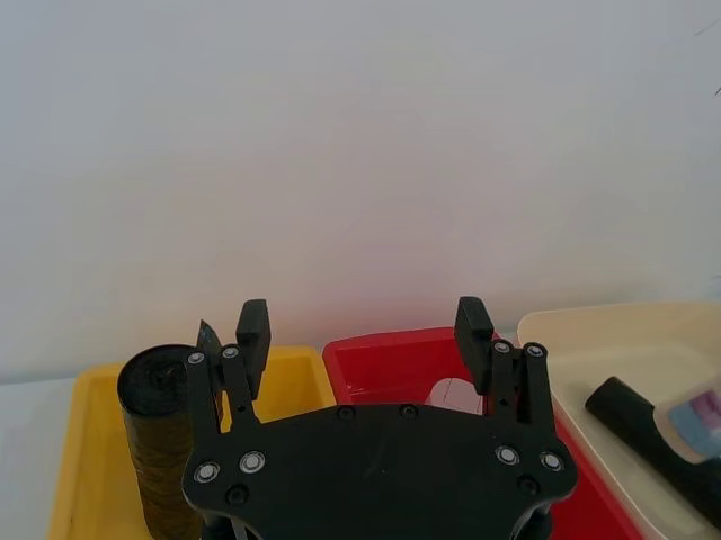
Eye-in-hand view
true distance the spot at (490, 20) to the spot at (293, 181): 192 mm
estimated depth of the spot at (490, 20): 328 mm
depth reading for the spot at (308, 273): 416 mm
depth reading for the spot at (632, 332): 563 mm
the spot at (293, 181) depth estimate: 357 mm
